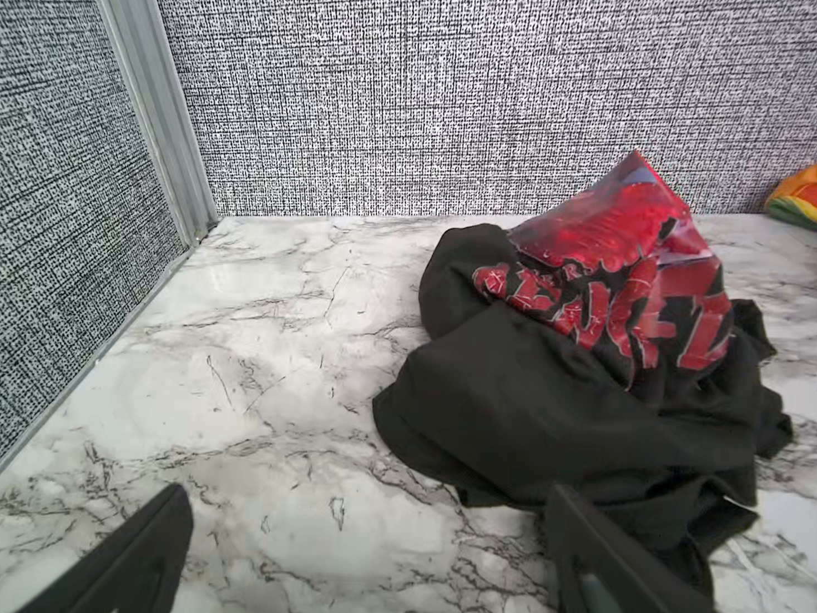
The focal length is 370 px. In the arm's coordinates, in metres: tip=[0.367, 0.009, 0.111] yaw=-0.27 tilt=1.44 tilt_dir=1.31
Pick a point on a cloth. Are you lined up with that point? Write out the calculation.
Cloth: pixel (568, 412)
Where the gripper would land if lowered straight down: below the picture
Gap right in the picture ~ 0.090 m
Gap up in the picture ~ 0.057 m
Picture right, in the arm's axes = (cos(yaw), sin(yaw)) = (cos(-0.27), sin(-0.27)) = (0.964, -0.267)
Picture up, in the arm's axes = (-sin(yaw), cos(yaw)) = (0.267, 0.964)
Move = gap right * picture right + gap up * picture up = 0.090 * (0.964, -0.267) + 0.057 * (0.267, 0.964) = (0.102, 0.031) m
Goal = tip + move = (0.367, 0.009) + (0.102, 0.031) = (0.469, 0.040) m
Length of the move = sqrt(0.102**2 + 0.031**2) = 0.107 m
Lined up (within 0.02 m)? 0.107 >= 0.02, so no
